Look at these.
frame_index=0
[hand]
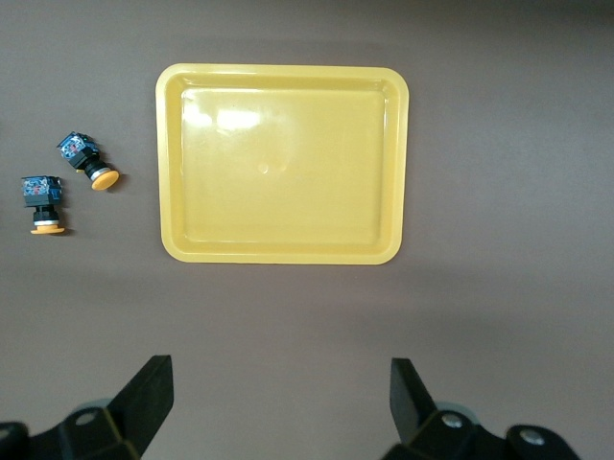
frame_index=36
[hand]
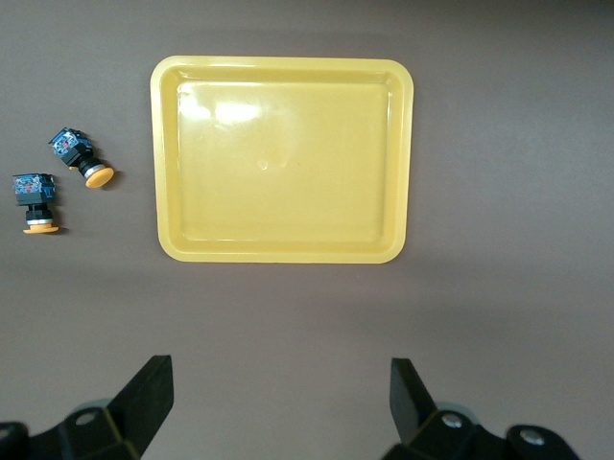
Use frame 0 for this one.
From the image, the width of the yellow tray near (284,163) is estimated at 33.7 cm.
